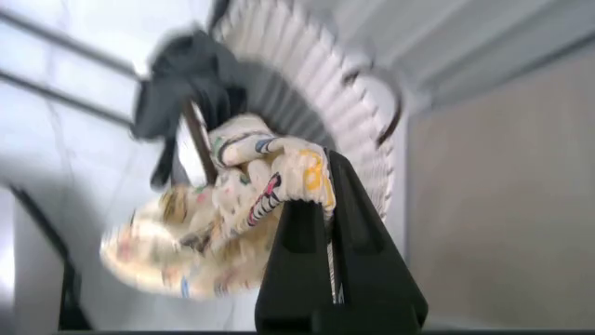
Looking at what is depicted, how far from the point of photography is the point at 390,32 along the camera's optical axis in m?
1.135

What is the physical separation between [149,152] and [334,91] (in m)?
0.519

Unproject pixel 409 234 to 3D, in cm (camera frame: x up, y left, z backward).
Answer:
(-25.5, -43.7, -112.3)

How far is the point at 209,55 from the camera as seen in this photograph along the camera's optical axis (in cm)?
35.7

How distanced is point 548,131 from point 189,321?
3.655ft

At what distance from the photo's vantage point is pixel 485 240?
0.901 metres

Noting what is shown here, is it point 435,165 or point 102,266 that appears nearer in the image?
point 102,266

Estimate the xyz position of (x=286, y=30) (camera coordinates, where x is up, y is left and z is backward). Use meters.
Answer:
(0.268, 0.014, -0.578)

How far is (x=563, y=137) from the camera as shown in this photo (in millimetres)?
799

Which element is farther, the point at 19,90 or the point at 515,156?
the point at 515,156

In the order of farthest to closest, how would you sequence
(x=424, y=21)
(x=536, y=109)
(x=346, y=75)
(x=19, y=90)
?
(x=424, y=21) > (x=536, y=109) > (x=19, y=90) > (x=346, y=75)

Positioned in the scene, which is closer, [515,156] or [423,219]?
[515,156]

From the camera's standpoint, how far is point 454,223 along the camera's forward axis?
996mm

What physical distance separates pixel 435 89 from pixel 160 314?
4.651 ft

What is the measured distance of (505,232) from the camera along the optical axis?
863mm

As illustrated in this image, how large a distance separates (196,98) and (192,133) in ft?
0.190

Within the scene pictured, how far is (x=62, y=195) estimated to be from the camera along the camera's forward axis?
2.243 ft

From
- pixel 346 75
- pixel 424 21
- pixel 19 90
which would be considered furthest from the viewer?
pixel 424 21

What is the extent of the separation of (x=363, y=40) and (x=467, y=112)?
48.6 centimetres

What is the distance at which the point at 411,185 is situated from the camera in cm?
118.1

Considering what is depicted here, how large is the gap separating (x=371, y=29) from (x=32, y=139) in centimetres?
111.4

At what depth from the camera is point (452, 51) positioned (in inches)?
46.11

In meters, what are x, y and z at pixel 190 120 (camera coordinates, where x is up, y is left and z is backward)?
(0.056, 0.123, -0.351)
